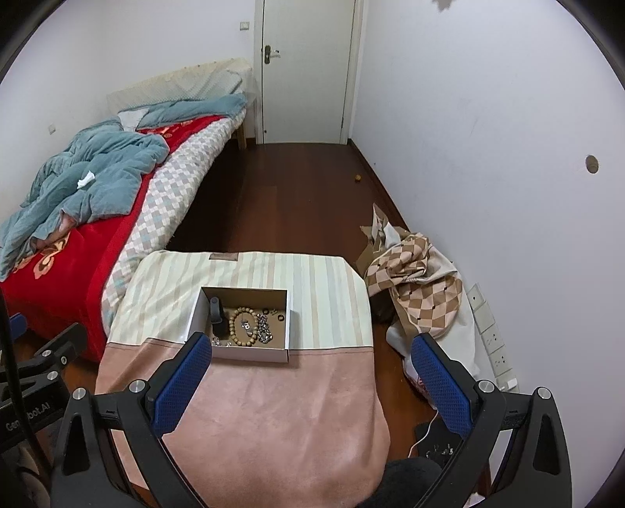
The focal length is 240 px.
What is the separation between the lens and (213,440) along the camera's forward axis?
0.31 meters

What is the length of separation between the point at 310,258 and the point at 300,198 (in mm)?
1073

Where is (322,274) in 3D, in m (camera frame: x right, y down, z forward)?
(0.027, 0.020, 0.560)

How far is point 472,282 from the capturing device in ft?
2.54

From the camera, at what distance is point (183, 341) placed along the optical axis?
429 mm

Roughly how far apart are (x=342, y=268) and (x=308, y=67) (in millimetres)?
2078

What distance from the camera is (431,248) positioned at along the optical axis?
937mm

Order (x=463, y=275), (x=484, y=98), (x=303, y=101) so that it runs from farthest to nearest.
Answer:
(x=303, y=101), (x=463, y=275), (x=484, y=98)

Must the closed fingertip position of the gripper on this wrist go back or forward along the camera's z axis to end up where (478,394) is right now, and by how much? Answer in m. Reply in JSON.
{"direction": "back", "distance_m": 0.068}

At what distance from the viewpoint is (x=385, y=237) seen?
40.10 inches

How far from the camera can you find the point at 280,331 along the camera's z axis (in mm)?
463

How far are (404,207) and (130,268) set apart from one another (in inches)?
53.98

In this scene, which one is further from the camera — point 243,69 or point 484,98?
point 243,69

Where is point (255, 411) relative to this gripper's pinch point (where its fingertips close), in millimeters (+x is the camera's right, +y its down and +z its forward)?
(-97, 217, 226)

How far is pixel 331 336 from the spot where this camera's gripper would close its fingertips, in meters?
0.35

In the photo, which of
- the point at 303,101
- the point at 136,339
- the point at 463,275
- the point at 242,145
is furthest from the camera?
the point at 242,145

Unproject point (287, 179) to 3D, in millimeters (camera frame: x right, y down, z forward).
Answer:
(-176, -641, 1724)

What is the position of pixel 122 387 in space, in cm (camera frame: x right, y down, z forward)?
(-37.9, 24.5, 32.7)

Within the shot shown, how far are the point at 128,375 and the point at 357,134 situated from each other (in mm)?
2356

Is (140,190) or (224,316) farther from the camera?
(140,190)

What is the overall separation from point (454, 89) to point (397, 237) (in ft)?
2.42

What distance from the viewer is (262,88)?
1.75 m

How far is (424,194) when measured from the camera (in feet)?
3.57

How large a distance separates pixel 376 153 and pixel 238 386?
5.820ft

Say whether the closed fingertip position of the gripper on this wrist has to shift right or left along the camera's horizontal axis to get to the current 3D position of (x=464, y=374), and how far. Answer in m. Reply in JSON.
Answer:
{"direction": "right", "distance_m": 0.059}

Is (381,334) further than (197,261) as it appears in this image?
Yes

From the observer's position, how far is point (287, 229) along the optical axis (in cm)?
135.3
